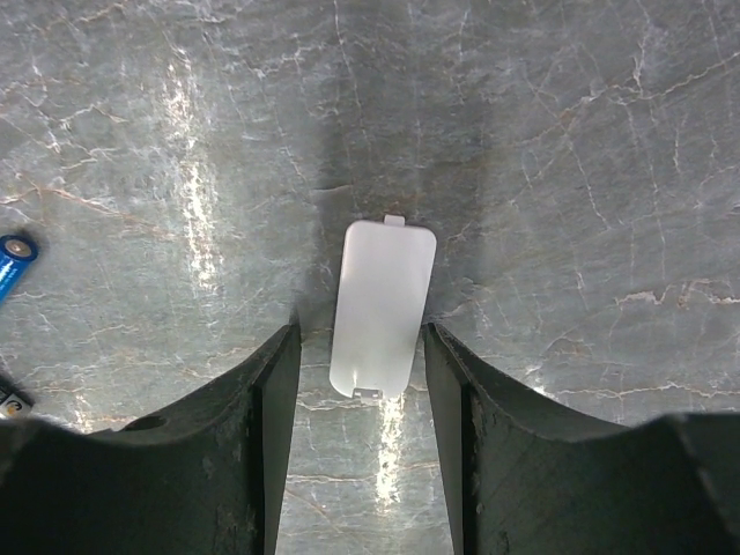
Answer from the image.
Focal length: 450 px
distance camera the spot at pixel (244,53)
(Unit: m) 0.114 metres
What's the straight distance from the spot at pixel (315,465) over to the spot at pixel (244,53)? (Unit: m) 0.148 metres
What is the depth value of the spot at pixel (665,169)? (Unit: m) 0.130 metres
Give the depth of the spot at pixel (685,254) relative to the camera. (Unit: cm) 14.2 centimetres
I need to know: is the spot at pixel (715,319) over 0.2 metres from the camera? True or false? false
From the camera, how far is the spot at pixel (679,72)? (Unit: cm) 11.8 centimetres
